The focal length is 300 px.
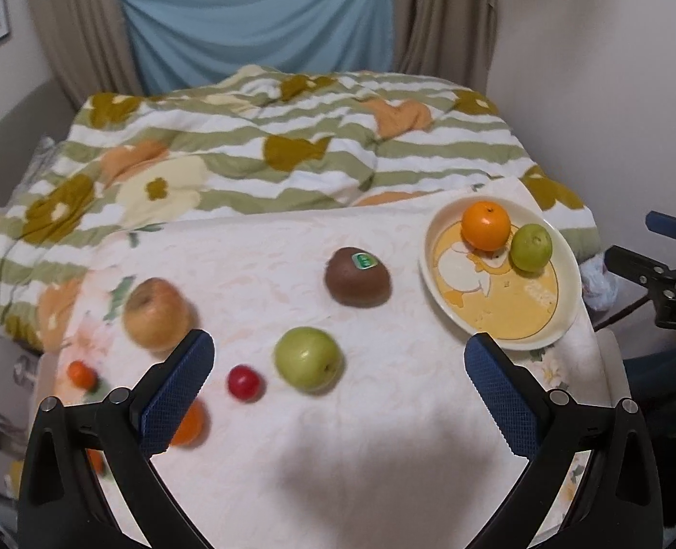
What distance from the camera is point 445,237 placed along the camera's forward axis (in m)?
0.33

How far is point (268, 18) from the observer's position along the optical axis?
37.54 inches

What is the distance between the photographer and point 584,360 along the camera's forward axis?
0.23 meters

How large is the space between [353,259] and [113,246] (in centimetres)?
35.0

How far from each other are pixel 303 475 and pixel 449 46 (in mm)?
1539

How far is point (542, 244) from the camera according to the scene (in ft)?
0.86

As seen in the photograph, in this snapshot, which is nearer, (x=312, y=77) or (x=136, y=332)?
(x=136, y=332)

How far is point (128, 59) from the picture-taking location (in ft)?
2.76

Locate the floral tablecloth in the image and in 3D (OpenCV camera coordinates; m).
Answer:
[343,459], at (0.004, 0.156, 0.215)

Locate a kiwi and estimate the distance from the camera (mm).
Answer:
(358,277), 269 mm

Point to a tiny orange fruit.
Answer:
(81, 373)

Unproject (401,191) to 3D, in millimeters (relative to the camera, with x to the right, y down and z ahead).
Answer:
(136, -175, 605)

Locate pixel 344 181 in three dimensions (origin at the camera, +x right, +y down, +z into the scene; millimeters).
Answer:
(13, -188, 581)

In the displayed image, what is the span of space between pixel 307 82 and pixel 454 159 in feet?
2.13

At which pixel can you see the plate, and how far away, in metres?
(512, 310), 0.274 metres

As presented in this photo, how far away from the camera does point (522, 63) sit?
74.4 centimetres

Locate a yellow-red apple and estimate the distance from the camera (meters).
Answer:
(156, 313), 0.229 meters

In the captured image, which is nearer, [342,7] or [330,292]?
[330,292]

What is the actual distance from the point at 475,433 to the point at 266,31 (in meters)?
1.56

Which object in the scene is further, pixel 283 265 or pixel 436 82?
pixel 436 82

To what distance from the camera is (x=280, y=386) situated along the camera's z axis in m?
0.25

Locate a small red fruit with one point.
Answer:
(245, 383)

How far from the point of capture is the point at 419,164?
0.70m
